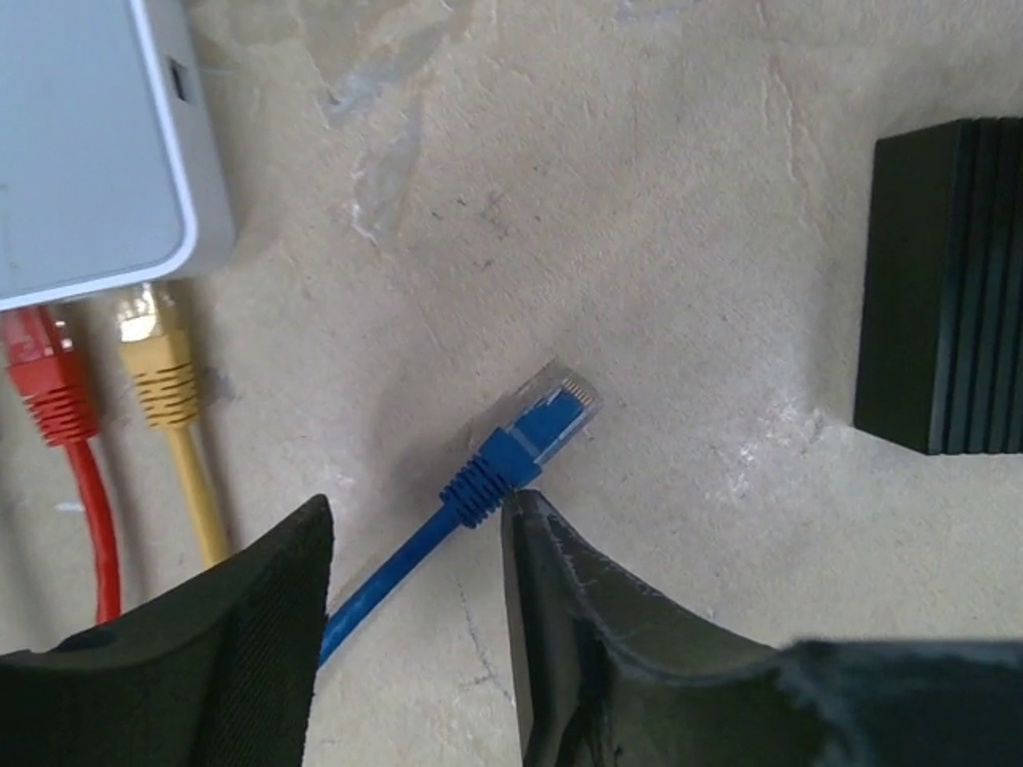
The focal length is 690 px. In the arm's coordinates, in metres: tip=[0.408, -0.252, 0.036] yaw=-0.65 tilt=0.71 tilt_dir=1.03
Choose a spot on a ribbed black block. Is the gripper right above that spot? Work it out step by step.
Ribbed black block: pixel (998, 283)
Going straight down, the gripper lands at: (440, 473)
Gap right in the image ≈ 0.109 m
Gap up in the image ≈ 0.048 m
Image right, in the arm's axes = (cos(yaw), sin(yaw)) = (cos(-0.65), sin(-0.65)) = (0.796, -0.605)
Image up, in the arm's axes = (-sin(yaw), cos(yaw)) = (0.605, 0.796)
Move = gap right * image right + gap up * image up = 0.109 * (0.796, -0.605) + 0.048 * (0.605, 0.796) = (0.116, -0.028) m
Target = tip + move = (0.408, -0.252) + (0.116, -0.028) = (0.524, -0.280) m
Length of the move = sqrt(0.116^2 + (-0.028)^2) = 0.119 m
Lined up (within 0.02 m)? 0.119 >= 0.02, so no
